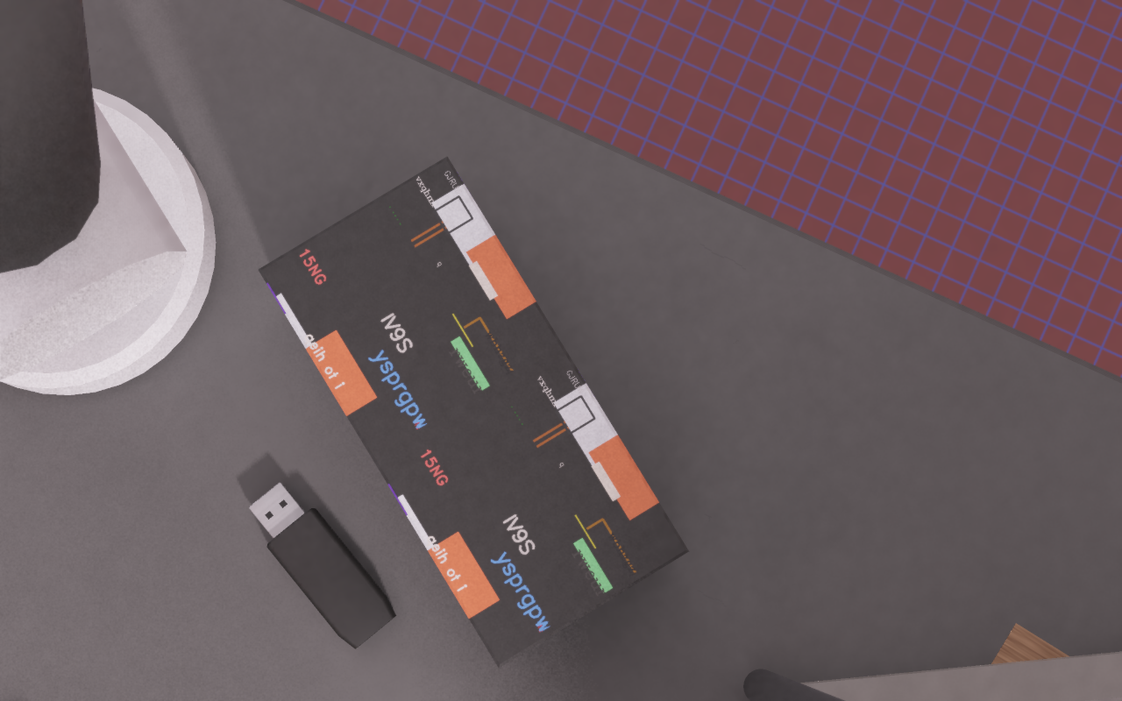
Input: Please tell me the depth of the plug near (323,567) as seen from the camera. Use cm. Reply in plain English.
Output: Roughly 73.5 cm.
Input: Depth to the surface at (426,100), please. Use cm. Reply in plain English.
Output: Roughly 75.7 cm.
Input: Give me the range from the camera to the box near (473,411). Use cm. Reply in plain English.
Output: Approximately 66.9 cm.
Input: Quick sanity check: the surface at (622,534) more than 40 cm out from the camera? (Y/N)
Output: Y
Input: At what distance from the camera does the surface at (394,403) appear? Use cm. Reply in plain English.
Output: 66.9 cm from the camera.
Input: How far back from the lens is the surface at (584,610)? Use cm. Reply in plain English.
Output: Around 66.5 cm.
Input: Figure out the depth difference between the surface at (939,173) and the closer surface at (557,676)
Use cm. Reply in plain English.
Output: Around 85.1 cm deeper.
